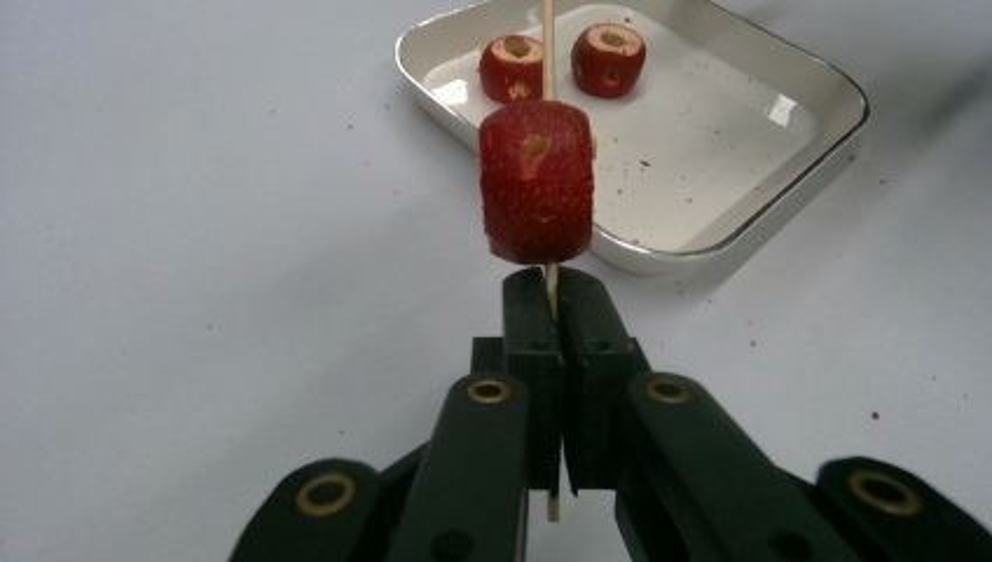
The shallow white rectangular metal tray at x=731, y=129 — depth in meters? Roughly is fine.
Close to 0.21 m.

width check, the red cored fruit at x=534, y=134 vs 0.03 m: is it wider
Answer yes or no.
no

